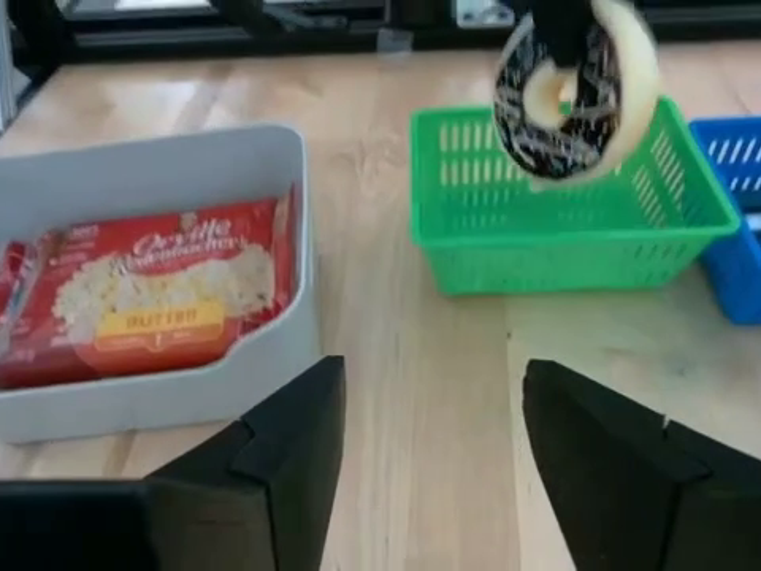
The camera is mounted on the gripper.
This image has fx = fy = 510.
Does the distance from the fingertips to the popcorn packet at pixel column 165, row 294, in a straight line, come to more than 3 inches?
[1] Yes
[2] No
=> [1]
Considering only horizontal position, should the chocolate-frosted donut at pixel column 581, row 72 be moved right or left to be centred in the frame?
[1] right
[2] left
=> [2]
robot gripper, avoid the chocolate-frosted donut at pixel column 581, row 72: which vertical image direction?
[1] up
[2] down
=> [2]
